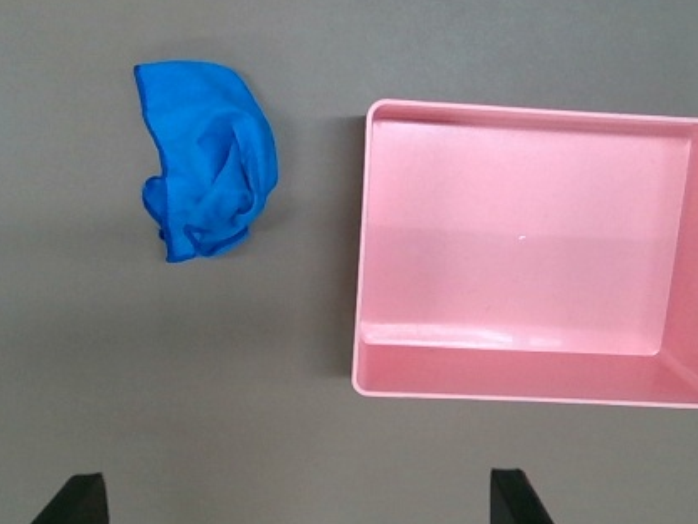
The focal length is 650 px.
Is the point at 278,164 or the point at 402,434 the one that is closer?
the point at 278,164

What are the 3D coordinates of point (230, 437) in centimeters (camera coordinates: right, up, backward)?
(-12.1, -17.8, -66.0)

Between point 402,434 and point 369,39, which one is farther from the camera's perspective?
point 402,434

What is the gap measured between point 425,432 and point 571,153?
31.0cm

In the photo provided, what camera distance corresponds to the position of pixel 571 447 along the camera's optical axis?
67.0cm

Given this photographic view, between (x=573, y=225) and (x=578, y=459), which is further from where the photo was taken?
(x=578, y=459)

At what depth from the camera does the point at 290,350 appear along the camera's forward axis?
0.642 m

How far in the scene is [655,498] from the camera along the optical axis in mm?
686

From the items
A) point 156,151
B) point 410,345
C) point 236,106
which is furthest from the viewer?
point 410,345

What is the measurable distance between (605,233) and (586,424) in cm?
19.8

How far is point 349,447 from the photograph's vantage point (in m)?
0.665

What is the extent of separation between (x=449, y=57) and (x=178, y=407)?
0.429m

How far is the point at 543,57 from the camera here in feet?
1.926

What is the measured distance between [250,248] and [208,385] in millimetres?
146

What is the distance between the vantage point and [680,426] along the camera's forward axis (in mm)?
668

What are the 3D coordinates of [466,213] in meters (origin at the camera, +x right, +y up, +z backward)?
(0.111, 0.046, -0.614)

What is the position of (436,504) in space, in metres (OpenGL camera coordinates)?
(0.091, -0.253, -0.681)

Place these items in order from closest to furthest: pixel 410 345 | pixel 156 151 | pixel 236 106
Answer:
pixel 236 106 → pixel 156 151 → pixel 410 345

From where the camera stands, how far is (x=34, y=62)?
0.579m

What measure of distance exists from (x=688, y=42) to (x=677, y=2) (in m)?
0.038

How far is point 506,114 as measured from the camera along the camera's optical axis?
0.533m

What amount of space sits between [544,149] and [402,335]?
8.78 inches

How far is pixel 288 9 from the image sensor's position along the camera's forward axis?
22.63 inches
